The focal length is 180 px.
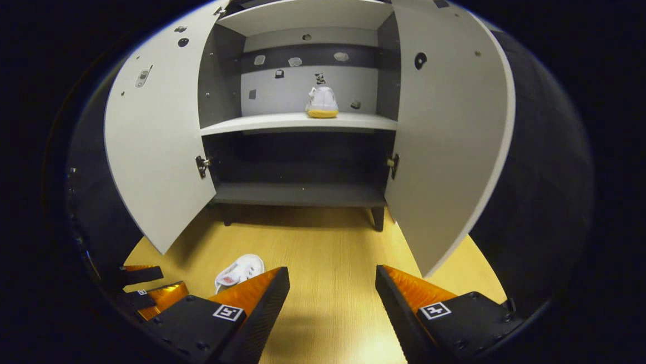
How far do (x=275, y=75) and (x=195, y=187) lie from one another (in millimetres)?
494

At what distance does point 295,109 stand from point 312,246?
1.684ft

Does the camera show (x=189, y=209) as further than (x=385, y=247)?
No

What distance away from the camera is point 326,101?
13.54 inches

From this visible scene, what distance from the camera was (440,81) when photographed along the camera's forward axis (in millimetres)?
163

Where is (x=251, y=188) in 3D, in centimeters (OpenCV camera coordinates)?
(-20.1, 1.8, 47.1)

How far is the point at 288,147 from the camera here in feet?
2.246

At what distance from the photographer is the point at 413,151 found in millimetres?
280

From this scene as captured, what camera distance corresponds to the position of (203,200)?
1.226 feet

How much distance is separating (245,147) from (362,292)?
2.266 ft

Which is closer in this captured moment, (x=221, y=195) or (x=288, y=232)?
(x=221, y=195)

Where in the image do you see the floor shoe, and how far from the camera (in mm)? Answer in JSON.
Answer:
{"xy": [239, 270], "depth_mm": 290}

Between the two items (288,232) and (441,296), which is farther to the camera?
(288,232)

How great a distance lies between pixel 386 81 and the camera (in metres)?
0.423

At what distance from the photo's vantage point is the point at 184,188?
0.998ft

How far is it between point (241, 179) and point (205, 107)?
0.278 m

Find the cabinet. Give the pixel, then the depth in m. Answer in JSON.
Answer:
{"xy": [299, 120], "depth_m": 0.336}

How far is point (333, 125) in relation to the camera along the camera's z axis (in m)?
0.342

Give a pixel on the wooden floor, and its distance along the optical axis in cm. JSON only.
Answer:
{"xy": [330, 253], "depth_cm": 42.4}

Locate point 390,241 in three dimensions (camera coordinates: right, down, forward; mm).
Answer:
(192, 191, 454)
